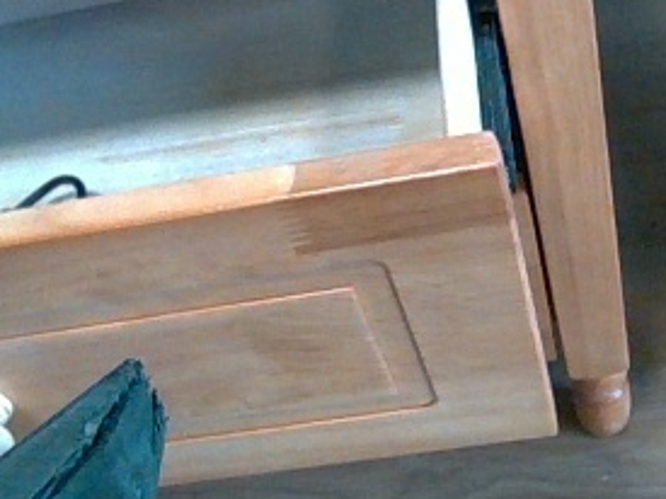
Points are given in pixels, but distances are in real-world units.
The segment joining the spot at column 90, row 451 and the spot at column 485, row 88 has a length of twenty-eight centimetres.
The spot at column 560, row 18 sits thirty-six centimetres from the camera.
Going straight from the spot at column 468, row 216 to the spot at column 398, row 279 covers three centimetres.
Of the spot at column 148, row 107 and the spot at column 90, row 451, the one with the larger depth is the spot at column 148, row 107.
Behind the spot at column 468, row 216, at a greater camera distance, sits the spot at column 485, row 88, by eight centimetres.
